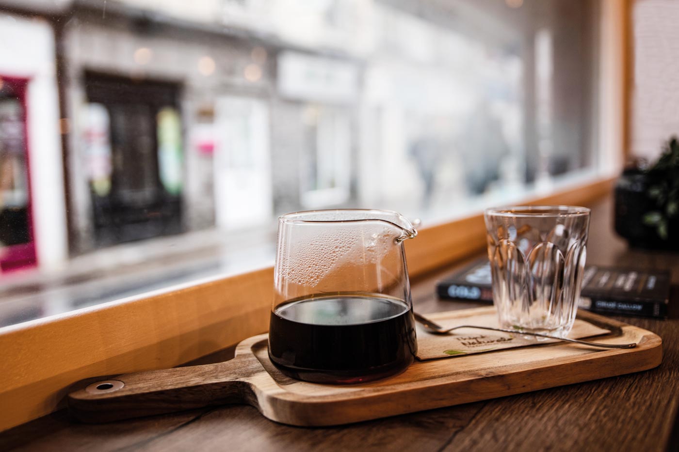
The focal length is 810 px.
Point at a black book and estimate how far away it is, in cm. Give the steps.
Position in the image: (592, 292)
Endpoints: (438, 284), (668, 294)
Span in the image = √((668 - 438)² + (294 - 284)²) = 230 px
True span ≈ 19.7 cm
Distance from the camera = focal length × true span / span in the image = 810 × 19.7 / 230 = 69.4 cm
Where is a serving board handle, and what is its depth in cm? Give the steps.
Position in the image: (164, 390)
Endpoints: (69, 405), (260, 370)
Span in the image = √((260 - 69)² + (405 - 370)²) = 194 px
True span ≈ 11.4 cm
Distance from the camera = focal length × true span / span in the image = 810 × 11.4 / 194 = 47.6 cm
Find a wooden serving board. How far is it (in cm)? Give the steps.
Position in the image: (365, 397)
Endpoints: (72, 405), (658, 356)
Span in the image = √((658 - 72)² + (405 - 356)²) = 588 px
True span ≈ 34.6 cm
Distance from the camera = focal length × true span / span in the image = 810 × 34.6 / 588 = 47.7 cm
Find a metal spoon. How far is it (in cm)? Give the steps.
Position in the image: (445, 330)
Endpoints: (415, 318), (633, 347)
Span in the image = √((633 - 415)² + (347 - 318)²) = 220 px
True span ≈ 15.6 cm
Distance from the camera = focal length × true span / span in the image = 810 × 15.6 / 220 = 57.4 cm
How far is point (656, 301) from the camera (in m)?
0.64
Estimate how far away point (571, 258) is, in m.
0.56
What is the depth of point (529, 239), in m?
0.56
